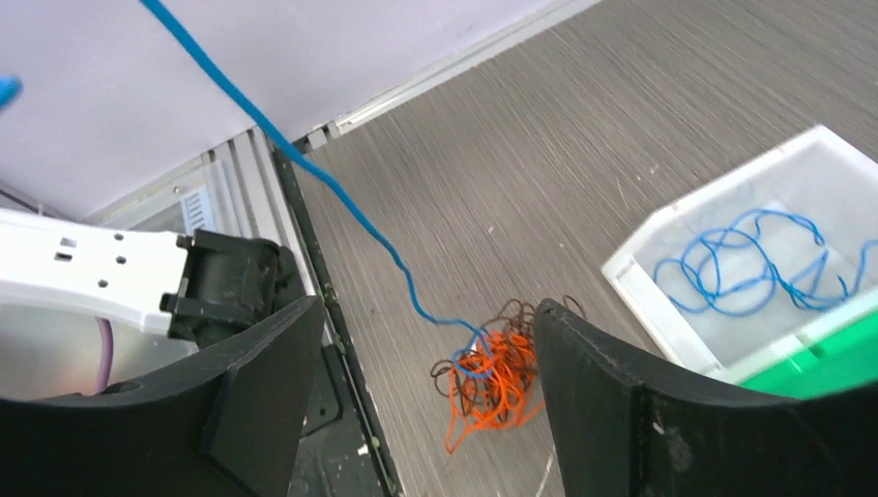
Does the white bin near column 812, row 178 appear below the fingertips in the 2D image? no
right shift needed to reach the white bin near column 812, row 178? yes
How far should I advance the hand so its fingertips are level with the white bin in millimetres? 180
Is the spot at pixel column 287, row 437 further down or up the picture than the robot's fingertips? down
